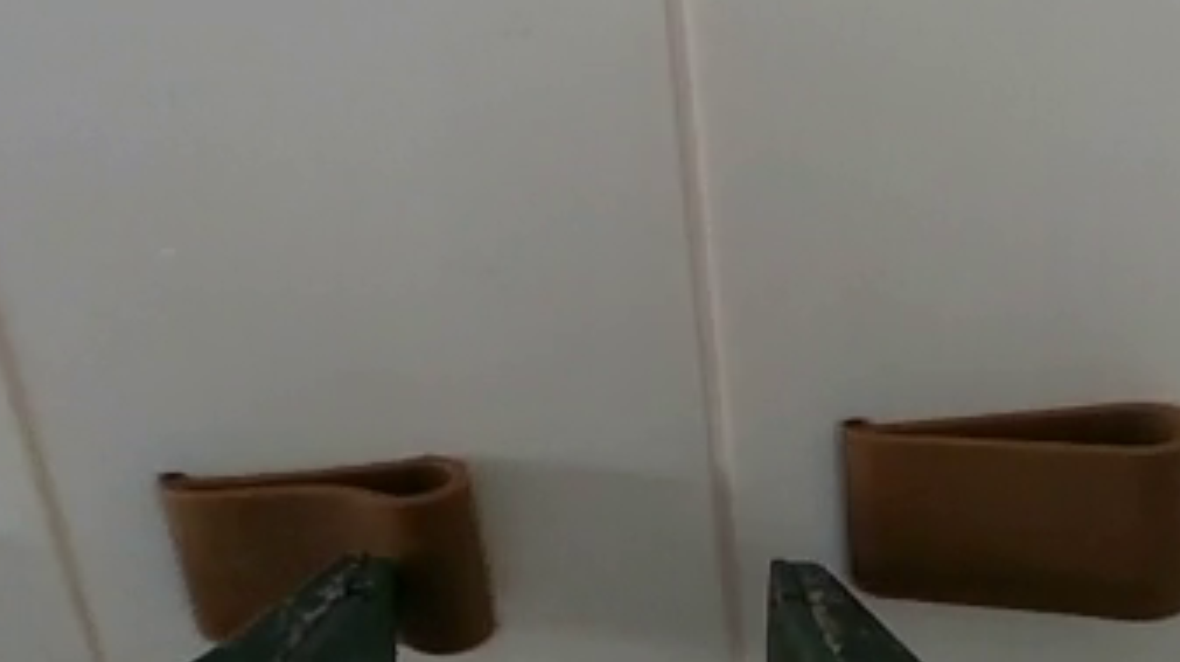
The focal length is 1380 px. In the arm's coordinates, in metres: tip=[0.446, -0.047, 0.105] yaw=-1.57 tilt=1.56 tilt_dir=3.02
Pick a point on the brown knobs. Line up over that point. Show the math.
Brown knobs: pixel (1027, 513)
Where the gripper would land: (575, 585)
Error right in the picture ≈ -0.009 m (measured parallel to the ground, though from here the point appears right of the landing spot)
Error up in the picture ≈ 0.000 m
Picture right, in the arm's axes = (cos(yaw), sin(yaw)) = (cos(-1.57), sin(-1.57)) = (0.001, -1.000)
Picture up, in the arm's axes = (-sin(yaw), cos(yaw)) = (1.000, 0.001)
Move = error right * picture right + error up * picture up = -0.009 * (0.001, -1.000) + 0.000 * (1.000, 0.001) = (0.000, 0.009) m
New position = tip + move = (0.446, -0.047) + (0.000, 0.009) = (0.446, -0.038) m
Distance to move = sqrt(0.000^2 + 0.009^2) = 0.009 m
Lined up already (within 0.02 m)? 0.009 < 0.02, so yes
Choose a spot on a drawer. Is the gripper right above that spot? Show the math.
Drawer: pixel (1073, 103)
Where the gripper would land: (575, 585)
Error right in the picture ≈ -0.044 m (measured parallel to the ground, though from here the point appears right of the landing spot)
Error up in the picture ≈ -0.021 m (measured parallel to the ground, though from here the point appears above the landing spot)
Picture right, in the arm's axes = (cos(yaw), sin(yaw)) = (cos(-1.57), sin(-1.57)) = (0.001, -1.000)
Picture up, in the arm's axes = (-sin(yaw), cos(yaw)) = (1.000, 0.001)
Move = error right * picture right + error up * picture up = -0.044 * (0.001, -1.000) + (-0.021) * (1.000, 0.001) = (-0.021, 0.044) m
New position = tip + move = (0.446, -0.047) + (-0.021, 0.044) = (0.425, -0.003) m
Distance to move = sqrt((-0.021)^2 + 0.044^2) = 0.049 m
Lined up (within 0.02 m)? 0.049 >= 0.02, so no
